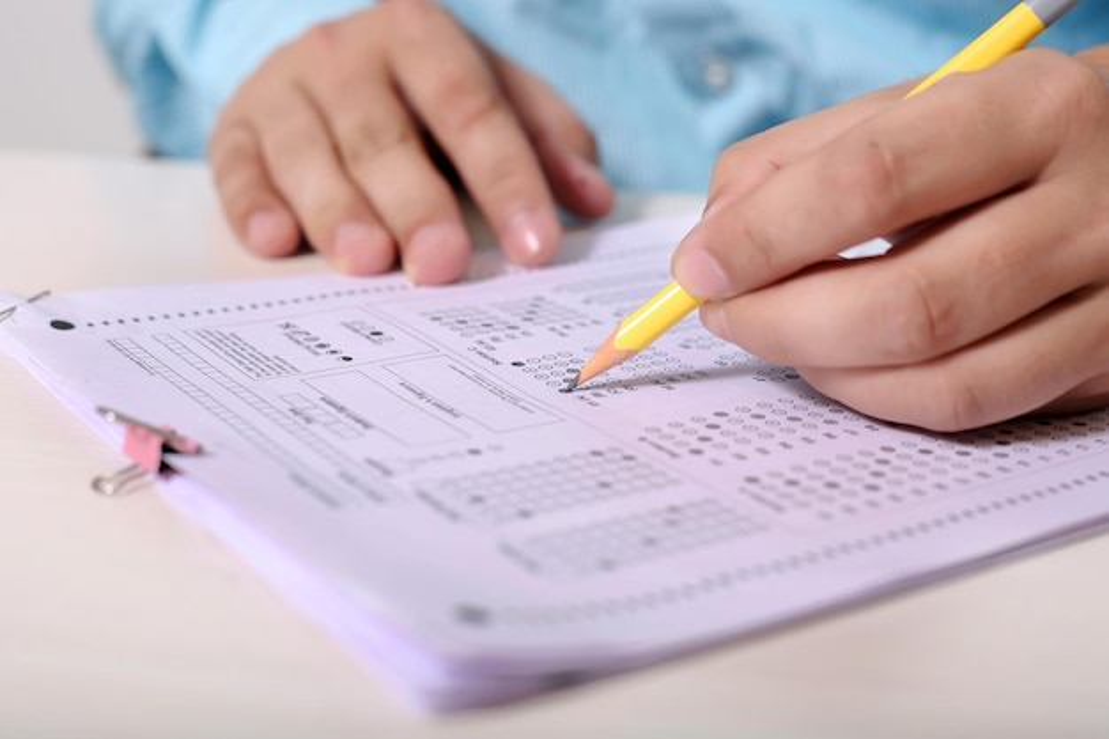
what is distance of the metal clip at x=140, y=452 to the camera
Approximately 45.5 cm.
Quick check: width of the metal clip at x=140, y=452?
Approximately 1.9 cm.
